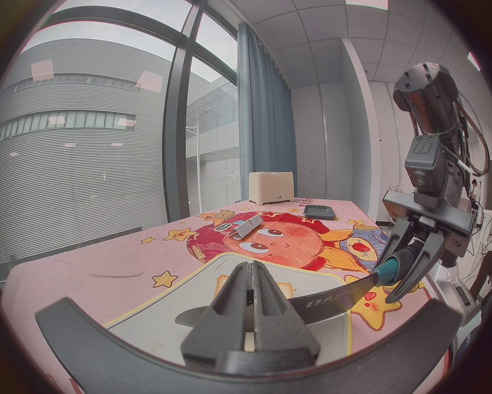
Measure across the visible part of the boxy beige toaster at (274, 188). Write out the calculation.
Actual span ≈ 24.3 cm
Edge pixels: (249, 188), (293, 188)
Span in pixels = 293 − 249 = 44 px
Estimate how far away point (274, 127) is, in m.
1.59
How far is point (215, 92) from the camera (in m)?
1.03
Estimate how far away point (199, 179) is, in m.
0.99
